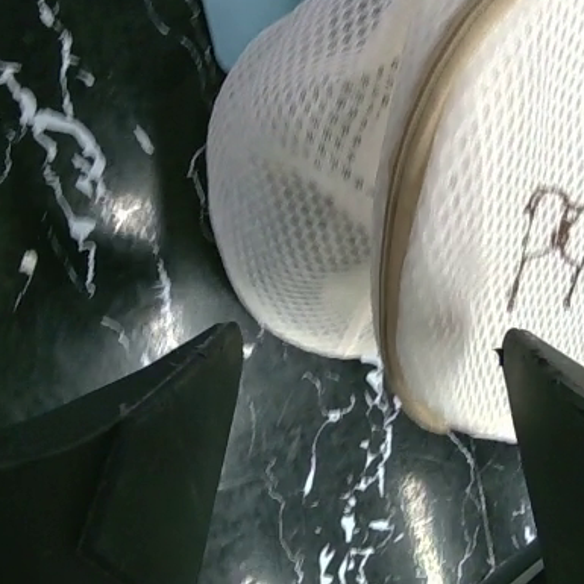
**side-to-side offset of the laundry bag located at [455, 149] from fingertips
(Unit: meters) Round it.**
0.02 right

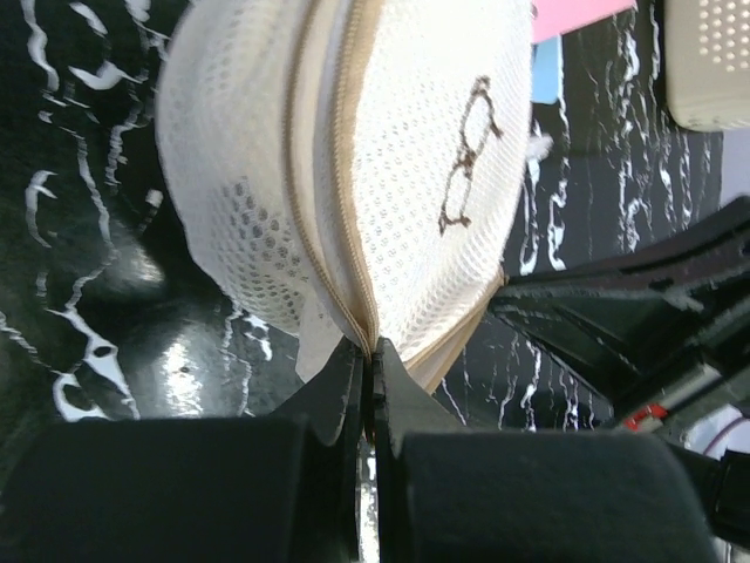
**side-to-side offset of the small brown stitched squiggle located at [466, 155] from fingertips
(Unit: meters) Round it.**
0.03 right

